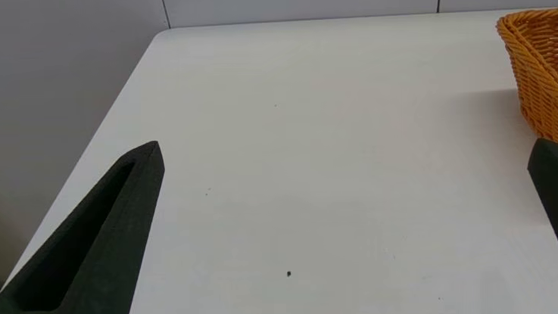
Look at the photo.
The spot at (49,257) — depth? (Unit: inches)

3.3 inches

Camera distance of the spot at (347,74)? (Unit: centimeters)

57.9 centimeters

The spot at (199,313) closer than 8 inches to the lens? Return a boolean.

false

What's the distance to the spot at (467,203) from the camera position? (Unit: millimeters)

400 millimeters

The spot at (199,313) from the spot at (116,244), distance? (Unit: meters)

0.271 meters

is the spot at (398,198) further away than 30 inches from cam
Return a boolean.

false

